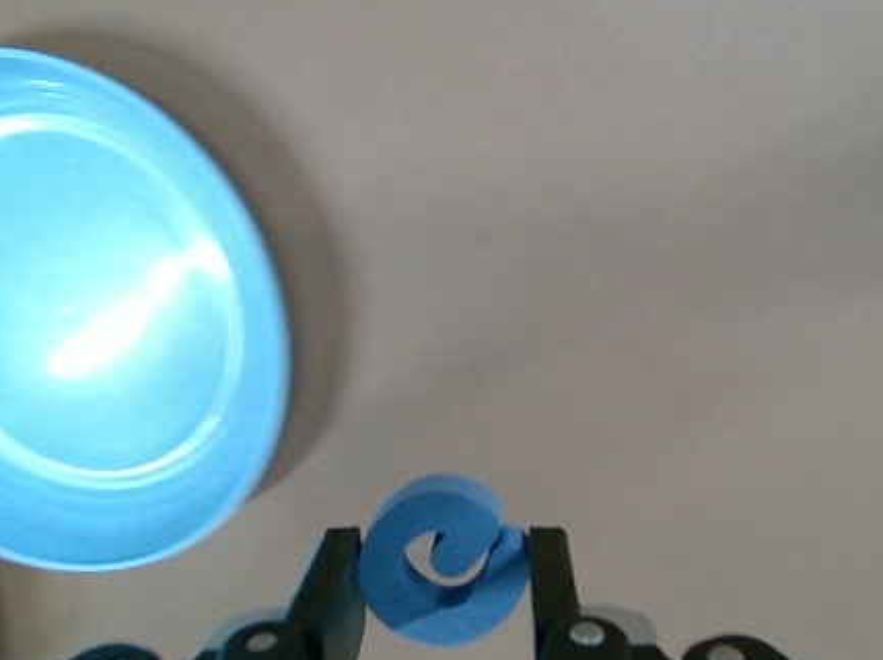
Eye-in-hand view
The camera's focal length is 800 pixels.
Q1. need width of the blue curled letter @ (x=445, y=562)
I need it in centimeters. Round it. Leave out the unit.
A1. 3

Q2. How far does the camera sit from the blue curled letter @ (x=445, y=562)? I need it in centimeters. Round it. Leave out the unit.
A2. 15

